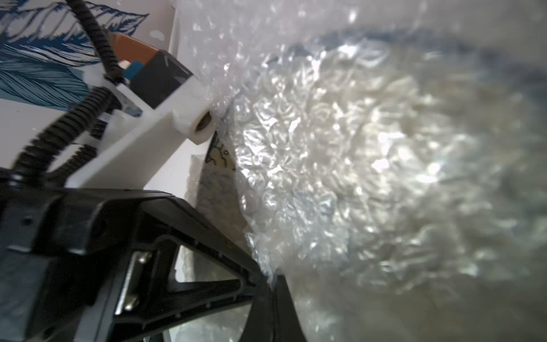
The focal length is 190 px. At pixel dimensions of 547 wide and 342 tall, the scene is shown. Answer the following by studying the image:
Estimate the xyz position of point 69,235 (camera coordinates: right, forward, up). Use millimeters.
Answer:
(-72, 69, -22)

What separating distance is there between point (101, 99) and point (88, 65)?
1.373ft

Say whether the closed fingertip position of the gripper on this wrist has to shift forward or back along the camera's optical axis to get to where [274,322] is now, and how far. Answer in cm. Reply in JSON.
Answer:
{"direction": "back", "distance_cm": 3.1}

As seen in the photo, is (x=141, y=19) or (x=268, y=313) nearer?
(x=268, y=313)

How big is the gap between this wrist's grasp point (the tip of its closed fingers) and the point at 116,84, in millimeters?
135

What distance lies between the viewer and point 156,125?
106 mm

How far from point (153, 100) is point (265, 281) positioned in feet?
0.351

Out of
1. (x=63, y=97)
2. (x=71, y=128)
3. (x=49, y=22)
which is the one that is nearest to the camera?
(x=71, y=128)

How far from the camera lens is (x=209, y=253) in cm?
10.5

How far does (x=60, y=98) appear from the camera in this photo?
380 mm

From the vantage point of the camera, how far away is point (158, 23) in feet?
1.359

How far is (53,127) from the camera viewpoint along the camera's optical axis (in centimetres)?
8.4

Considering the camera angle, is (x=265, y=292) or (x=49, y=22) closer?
(x=265, y=292)

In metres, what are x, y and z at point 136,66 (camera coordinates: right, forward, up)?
(-0.083, 0.117, 0.058)

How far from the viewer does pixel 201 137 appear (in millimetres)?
115

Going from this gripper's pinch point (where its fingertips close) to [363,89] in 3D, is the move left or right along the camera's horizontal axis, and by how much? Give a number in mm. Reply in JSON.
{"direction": "right", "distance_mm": 31}

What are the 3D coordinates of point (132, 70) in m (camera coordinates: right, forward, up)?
(-0.084, 0.116, 0.056)

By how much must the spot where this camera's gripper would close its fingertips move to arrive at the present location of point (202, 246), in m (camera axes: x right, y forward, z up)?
(-0.038, 0.009, 0.011)

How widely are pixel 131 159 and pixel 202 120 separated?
0.042 metres

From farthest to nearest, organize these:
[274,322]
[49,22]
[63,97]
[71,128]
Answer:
[63,97]
[49,22]
[71,128]
[274,322]

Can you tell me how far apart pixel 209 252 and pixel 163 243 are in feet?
0.079

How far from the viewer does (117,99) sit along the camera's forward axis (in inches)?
4.44

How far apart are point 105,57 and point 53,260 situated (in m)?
0.109

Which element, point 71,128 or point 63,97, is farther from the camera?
point 63,97

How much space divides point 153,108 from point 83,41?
437mm

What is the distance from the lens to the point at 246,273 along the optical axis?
0.362 feet

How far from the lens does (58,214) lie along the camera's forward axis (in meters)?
0.071
